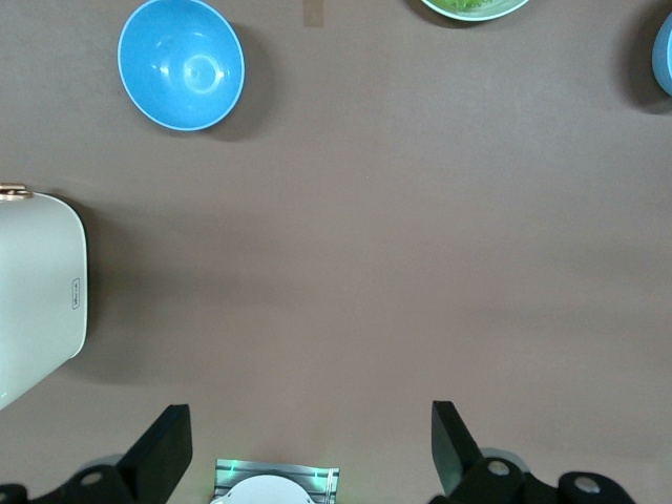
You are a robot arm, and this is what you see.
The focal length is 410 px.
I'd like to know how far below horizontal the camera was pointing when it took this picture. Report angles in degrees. around 75°
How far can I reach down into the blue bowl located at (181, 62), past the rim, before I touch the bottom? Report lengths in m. around 0.042 meters
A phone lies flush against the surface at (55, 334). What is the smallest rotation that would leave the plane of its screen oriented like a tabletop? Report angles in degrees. around 89°
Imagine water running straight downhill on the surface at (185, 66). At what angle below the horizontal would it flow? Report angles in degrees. around 1°
